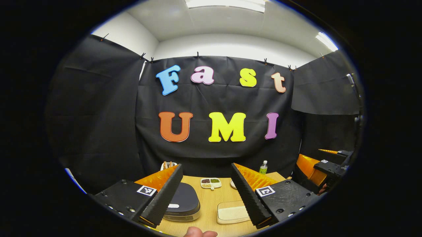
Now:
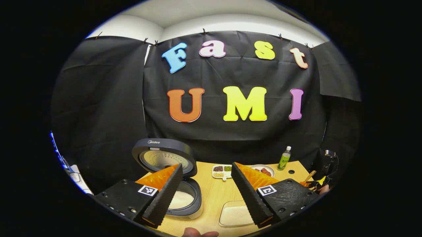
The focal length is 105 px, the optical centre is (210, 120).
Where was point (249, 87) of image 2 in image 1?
[231, 112]
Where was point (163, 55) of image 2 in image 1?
[157, 75]
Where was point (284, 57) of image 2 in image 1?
[264, 83]
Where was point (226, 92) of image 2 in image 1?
[211, 118]
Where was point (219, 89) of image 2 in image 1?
[206, 114]
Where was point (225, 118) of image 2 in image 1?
[209, 139]
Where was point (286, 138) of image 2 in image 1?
[262, 154]
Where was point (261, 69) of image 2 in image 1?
[243, 96]
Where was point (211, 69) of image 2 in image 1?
[200, 95]
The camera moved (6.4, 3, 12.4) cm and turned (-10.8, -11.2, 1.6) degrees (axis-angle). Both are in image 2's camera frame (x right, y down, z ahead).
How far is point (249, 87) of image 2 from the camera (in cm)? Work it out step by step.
Same point in image 1: (231, 112)
Lens distortion: too large to triangulate
Estimated depth: about 71.0 cm
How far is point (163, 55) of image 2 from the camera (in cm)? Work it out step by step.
Same point in image 1: (157, 75)
Lens distortion: too large to triangulate
Estimated depth: about 76.7 cm
